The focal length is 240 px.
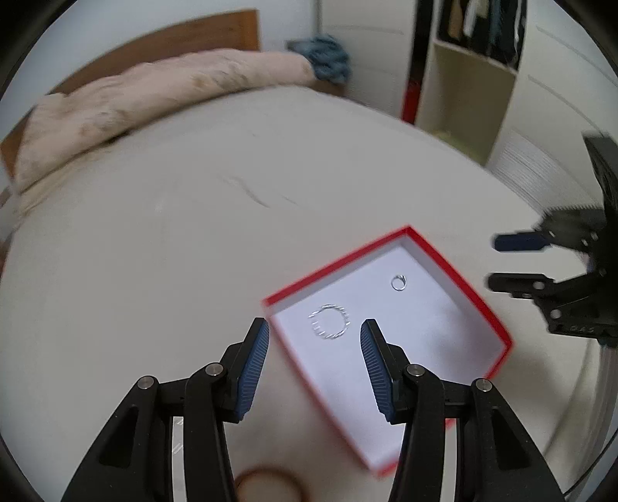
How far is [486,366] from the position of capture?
21.2 cm

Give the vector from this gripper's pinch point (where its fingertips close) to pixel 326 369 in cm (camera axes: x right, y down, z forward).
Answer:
(1.3, 7.4, 9.7)

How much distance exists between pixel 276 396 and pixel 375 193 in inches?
13.68

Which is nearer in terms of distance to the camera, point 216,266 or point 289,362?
point 289,362

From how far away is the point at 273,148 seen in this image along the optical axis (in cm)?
49.8

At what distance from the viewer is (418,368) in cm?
7.5

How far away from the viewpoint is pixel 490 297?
0.893 ft

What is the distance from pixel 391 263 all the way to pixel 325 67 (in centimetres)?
149.8

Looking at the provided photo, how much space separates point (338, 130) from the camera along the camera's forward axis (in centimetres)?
56.7

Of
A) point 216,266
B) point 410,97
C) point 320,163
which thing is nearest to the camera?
point 216,266

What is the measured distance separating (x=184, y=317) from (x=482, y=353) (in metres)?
0.37

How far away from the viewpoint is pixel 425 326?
0.25 meters

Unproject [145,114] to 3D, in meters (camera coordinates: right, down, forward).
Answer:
(-0.722, -0.638, 0.670)

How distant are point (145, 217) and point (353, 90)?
1.55 m

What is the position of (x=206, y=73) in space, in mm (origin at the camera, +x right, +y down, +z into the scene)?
(-471, -827, 708)

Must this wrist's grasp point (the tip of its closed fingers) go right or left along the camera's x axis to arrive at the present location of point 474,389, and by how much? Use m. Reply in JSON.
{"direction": "right", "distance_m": 0.056}

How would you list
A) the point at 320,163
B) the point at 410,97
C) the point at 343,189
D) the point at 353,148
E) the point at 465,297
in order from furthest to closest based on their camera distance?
the point at 410,97 > the point at 353,148 > the point at 320,163 > the point at 343,189 > the point at 465,297

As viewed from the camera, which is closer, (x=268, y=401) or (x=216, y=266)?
(x=268, y=401)

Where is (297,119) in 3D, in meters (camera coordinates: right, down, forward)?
(-0.048, -0.425, 0.613)

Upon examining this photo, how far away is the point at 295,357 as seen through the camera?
23.6cm

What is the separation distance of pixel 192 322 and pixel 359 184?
1.156ft

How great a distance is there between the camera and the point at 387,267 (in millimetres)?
296

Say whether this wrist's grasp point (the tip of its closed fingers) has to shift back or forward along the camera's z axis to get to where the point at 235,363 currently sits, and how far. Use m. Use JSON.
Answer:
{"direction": "back", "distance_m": 0.049}

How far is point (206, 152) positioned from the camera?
509 millimetres

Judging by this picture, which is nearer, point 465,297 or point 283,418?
point 283,418

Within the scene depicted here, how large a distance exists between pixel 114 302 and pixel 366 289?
370 millimetres

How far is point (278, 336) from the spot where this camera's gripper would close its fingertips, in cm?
13.3
